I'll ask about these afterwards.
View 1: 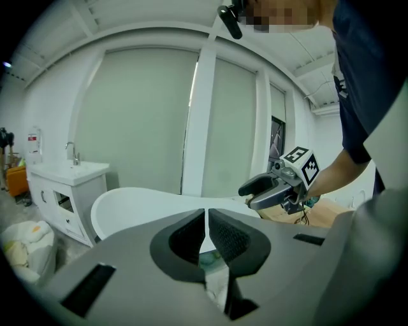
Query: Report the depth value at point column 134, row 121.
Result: I'd estimate 872 millimeters.
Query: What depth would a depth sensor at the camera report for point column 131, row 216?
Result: The depth is 586 millimeters.
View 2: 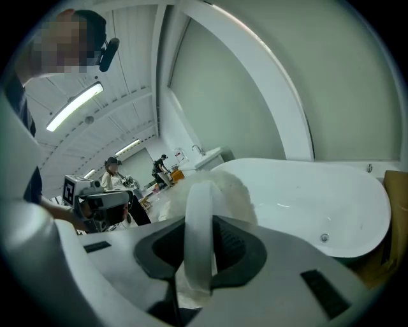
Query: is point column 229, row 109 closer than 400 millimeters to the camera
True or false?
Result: false
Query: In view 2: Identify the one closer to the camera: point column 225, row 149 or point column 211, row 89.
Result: Point column 211, row 89 is the nearer one.
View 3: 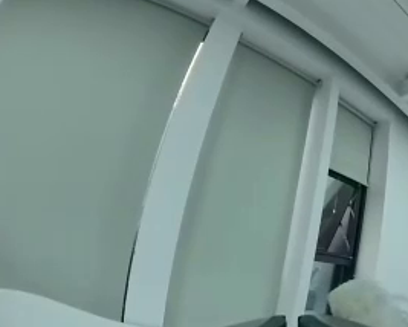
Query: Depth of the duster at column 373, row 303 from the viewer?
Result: It's 154 millimeters away.
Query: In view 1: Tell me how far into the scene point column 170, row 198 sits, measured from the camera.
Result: 868 millimeters, roughly.
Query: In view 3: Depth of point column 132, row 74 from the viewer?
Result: Approximately 1461 millimeters.
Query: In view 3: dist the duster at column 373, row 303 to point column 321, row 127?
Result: Estimated: 1631 millimeters.
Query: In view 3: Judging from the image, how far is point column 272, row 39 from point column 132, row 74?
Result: About 988 millimeters.
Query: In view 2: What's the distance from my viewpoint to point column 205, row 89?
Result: It's about 1079 millimeters away.
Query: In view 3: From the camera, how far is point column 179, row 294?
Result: Point column 179, row 294 sits about 1264 millimeters away.
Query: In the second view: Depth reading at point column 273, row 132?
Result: Somewhere near 759 millimeters.
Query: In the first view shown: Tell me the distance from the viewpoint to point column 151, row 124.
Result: I'd estimate 934 millimeters.
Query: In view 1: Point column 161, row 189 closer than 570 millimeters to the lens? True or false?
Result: false
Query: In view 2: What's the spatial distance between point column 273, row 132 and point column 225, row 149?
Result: About 765 millimeters apart.
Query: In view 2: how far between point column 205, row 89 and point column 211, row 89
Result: roughly 106 millimeters
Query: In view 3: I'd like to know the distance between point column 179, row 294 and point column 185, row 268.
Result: It's about 160 millimeters.
